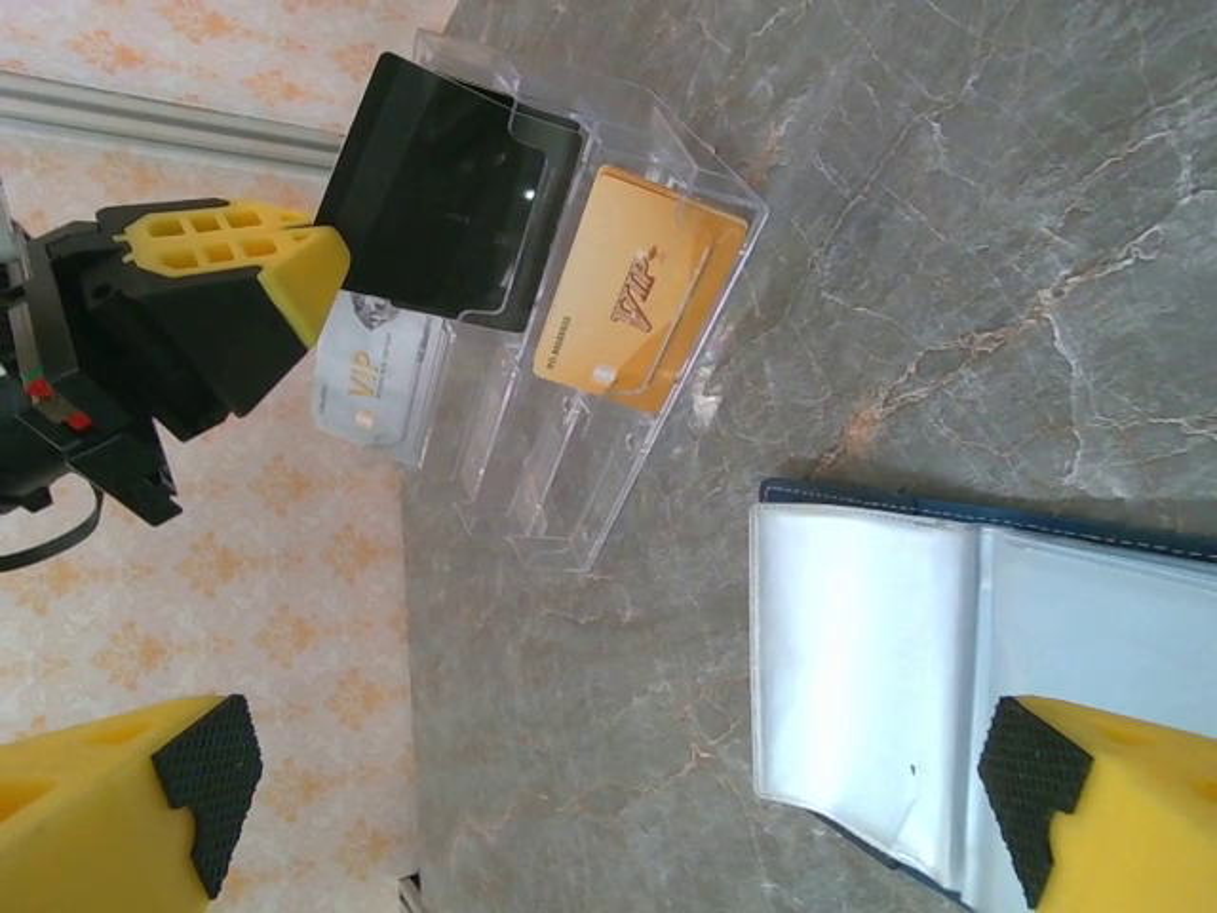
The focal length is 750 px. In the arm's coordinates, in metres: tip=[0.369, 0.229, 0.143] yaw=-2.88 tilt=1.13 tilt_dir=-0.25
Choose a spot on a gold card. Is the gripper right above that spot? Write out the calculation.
Gold card: at (653, 252)
Where the gripper would land: (1118, 625)
Gap right in the picture ≈ -0.140 m
Gap up in the picture ≈ 0.106 m
Picture right, in the arm's axes = (cos(yaw), sin(yaw)) = (cos(-2.88), sin(-2.88)) = (-0.966, -0.259)
Picture up, in the arm's axes = (-sin(yaw), cos(yaw)) = (0.259, -0.966)
Move = gap right × picture right + gap up × picture up = -0.140 × (-0.966, -0.259) + 0.106 × (0.259, -0.966) = (0.163, -0.066) m
Target = tip + move = (0.369, 0.229) + (0.163, -0.066) = (0.532, 0.163) m
Length of the move = √(0.163² + (-0.066)²) = 0.176 m
Lined up (within 0.02 m)? 0.176 ≥ 0.02, so no
